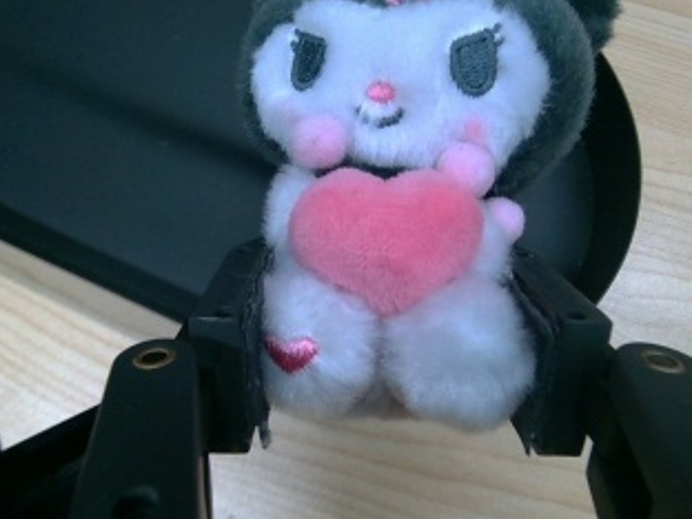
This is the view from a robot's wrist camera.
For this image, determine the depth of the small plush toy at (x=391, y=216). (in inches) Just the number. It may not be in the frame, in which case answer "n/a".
2.7
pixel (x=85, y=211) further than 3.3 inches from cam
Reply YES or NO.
YES.
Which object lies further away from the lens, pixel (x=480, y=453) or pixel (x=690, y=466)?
pixel (x=480, y=453)
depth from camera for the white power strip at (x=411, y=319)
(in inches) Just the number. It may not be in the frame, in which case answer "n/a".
n/a
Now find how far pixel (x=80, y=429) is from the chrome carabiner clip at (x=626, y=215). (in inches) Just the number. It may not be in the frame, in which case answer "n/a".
n/a
